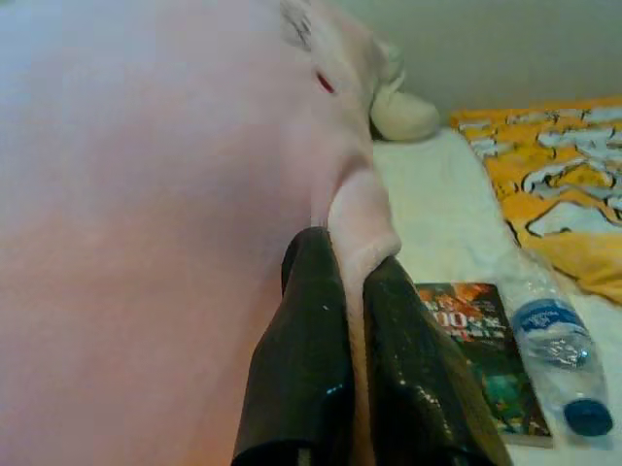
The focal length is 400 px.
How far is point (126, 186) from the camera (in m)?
0.102
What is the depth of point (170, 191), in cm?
10.2
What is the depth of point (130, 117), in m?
0.108
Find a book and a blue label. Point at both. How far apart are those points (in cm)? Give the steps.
Book: pixel (467, 310), depth ≈ 46.5 cm
Blue label: pixel (538, 315), depth ≈ 38.4 cm
Offset across the image ≈ 3.8 cm
Depth offset = 46.5 - 38.4 = 8.1 cm
Straight-line distance = √(offset across the image² + depth offset²) = √(3.8² + 8.1²) = 8.9 cm
